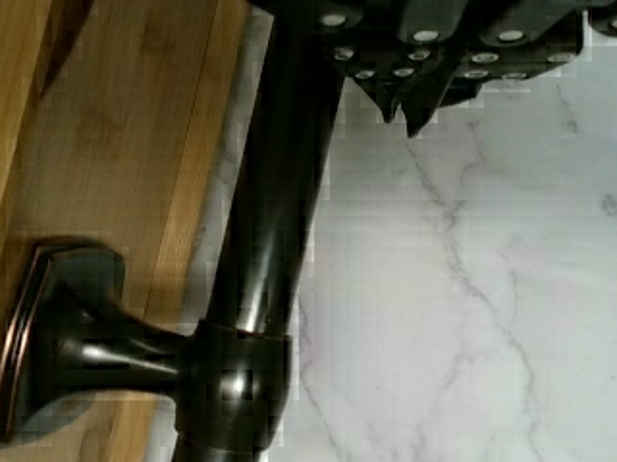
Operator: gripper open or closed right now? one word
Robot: Closed
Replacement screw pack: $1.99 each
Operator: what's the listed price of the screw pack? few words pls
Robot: $1.99 each
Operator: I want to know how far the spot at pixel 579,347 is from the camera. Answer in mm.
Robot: 216 millimetres
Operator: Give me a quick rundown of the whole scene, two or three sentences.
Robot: A dark, glossy metal bar with a flared mount runs up the left side, next to a light brown wood-grain surface. The rest of the background is a white marble-look surface with grey veins. Black riveted gripper parts with pointed tips poke in at the top right.
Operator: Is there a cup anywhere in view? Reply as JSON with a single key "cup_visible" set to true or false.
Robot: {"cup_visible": false}
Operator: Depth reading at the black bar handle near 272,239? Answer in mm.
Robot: 127 millimetres
